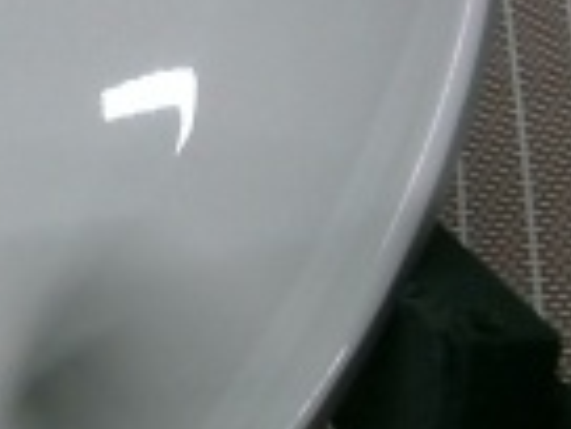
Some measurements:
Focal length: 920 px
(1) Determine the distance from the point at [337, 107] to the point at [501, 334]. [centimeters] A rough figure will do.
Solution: 3 centimetres
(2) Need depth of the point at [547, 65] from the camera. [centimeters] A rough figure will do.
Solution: 22 centimetres
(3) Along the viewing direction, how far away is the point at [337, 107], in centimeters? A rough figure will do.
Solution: 9 centimetres
